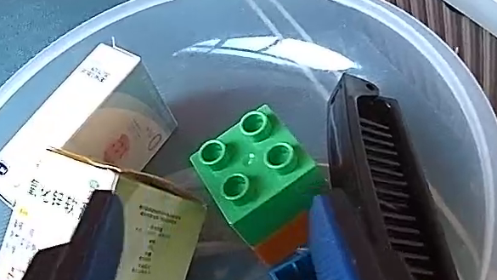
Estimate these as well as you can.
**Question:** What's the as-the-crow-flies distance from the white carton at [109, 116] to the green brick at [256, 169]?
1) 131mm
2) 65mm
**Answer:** 2)

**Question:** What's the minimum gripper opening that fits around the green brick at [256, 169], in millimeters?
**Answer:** 31mm

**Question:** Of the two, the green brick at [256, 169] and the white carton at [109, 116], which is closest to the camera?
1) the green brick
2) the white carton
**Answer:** 1)

